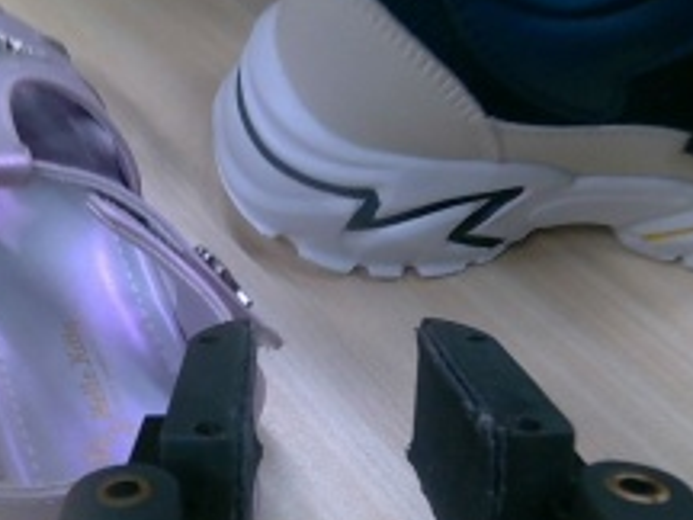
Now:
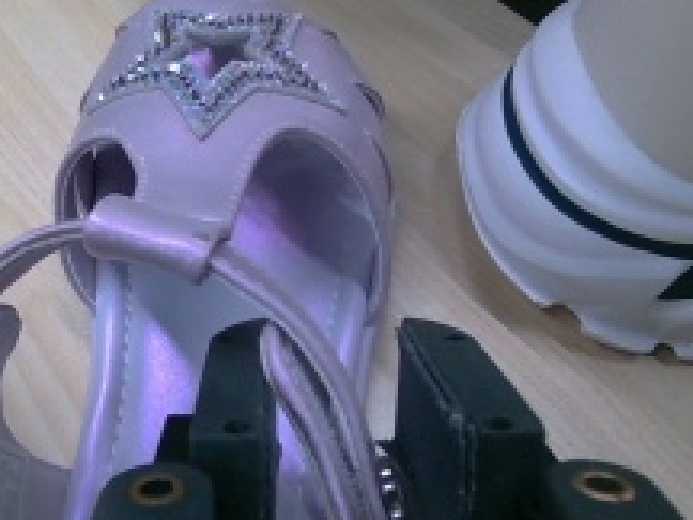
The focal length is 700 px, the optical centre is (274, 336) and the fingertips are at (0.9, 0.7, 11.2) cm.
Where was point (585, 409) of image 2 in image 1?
[301, 317]
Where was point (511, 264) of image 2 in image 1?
[244, 205]
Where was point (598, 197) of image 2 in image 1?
[293, 155]
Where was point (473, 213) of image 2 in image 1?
[219, 168]
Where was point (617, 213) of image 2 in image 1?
[306, 166]
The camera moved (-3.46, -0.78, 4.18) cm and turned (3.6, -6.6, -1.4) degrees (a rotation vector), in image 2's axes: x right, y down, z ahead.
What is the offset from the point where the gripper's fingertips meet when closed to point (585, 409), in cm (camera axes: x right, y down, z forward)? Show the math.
Same point in image 1: (301, 317)
Lens distortion: small
Without the rotation = (301, 317) rotated by (-3.6, 6.6, 1.4) degrees = (382, 363)
Shift in x = 382 - 585 = -203 px
Pixels from centre = 382 - 274 = 108 px
Depth = (focal length · move right - pixels from centre · move ahead) / shift = (700 · (-3.46) - 108 · 4.18) / (-203) = (-2422 - 451.44) / (-203) = -2873.44 / (-203) = 14.2 cm
Right of the camera = (x - centre x) · depth / focal length = (585 - 274) · 14.2 / 700 = 6.3 cm
Down from the camera = (y - centre y) · depth / focal length = (409 - 336) · 14.2 / 700 = 1.5 cm
Offset = (right, down, depth) - fingertips = (6.3, 1.5, 14.2) - (0.9, 0.7, 11.2) = (5.4, 0.8, 3.0) cm
Would closing now pinch that exact spot? no
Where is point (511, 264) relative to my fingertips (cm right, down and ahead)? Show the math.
Same point in image 1: (244, 205)
Lens distortion: small
Without the rotation = (244, 205) rotated by (-3.6, 6.6, 1.4) degrees = (327, 250)
Shift in x = 327 - 511 = -184 px
Pixels from centre = 327 - 274 = 53 px
Depth = (focal length · move right - pixels from centre · move ahead) / shift = (700 · (-3.46) - 53 · 4.18) / (-184) = (-2422 - 221.54) / (-184) = -2643.54 / (-184) = 14.4 cm
Right of the camera = (x - centre x) · depth / focal length = (511 - 274) · 14.4 / 700 = 4.9 cm
Down from the camera = (y - centre y) · depth / focal length = (264 - 336) · 14.4 / 700 = -1.5 cm
Offset = (right, down, depth) - fingertips = (4.9, -1.5, 14.4) - (0.9, 0.7, 11.2) = (4.0, -2.2, 3.2) cm
Would closing now pinch that exact spot? no
